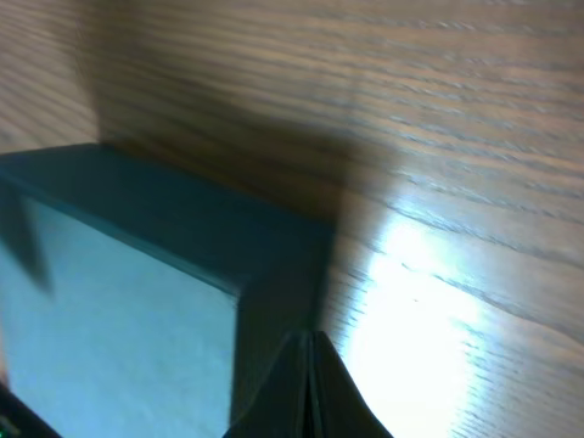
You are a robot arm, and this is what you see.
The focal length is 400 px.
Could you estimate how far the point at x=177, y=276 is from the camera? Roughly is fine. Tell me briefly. Depth: 167 millimetres.
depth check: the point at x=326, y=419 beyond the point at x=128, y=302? No.
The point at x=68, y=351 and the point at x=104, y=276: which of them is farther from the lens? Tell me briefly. The point at x=68, y=351 is the farther one.
